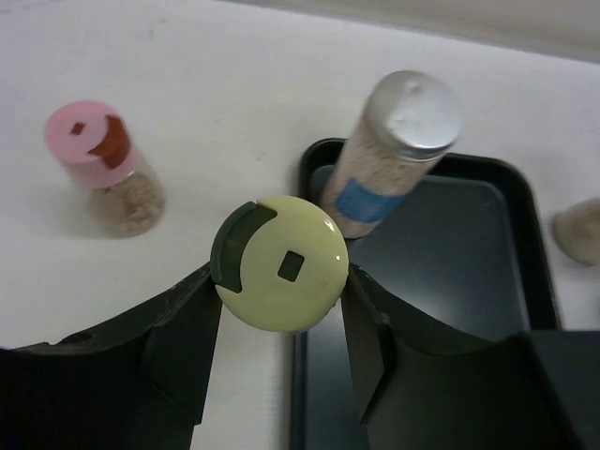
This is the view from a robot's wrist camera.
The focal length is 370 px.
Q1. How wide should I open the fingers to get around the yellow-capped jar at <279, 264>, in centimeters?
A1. 4.7 cm

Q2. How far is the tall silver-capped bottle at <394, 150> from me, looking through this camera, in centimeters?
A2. Close to 21.4 cm.

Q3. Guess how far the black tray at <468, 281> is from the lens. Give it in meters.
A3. The depth is 0.345 m.

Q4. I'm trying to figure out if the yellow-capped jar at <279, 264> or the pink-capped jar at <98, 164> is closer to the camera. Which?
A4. Should be the yellow-capped jar.

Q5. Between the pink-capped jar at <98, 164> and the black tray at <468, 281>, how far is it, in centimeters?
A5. I'd say 32.3 cm.

